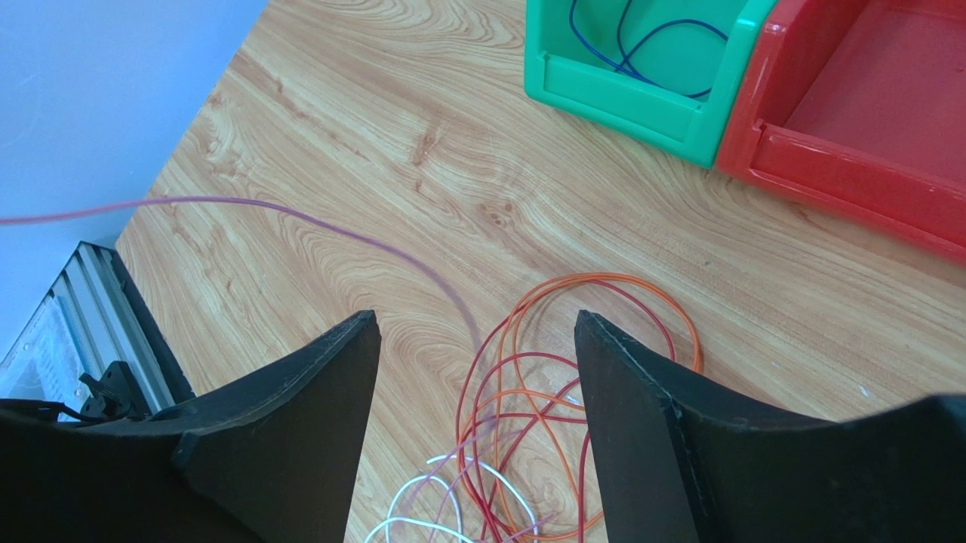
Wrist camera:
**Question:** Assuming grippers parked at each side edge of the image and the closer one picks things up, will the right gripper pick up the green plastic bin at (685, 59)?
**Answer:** yes

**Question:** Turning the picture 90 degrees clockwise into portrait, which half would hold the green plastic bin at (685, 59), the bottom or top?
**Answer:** bottom

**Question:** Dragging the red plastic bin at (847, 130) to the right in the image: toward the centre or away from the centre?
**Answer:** away from the centre

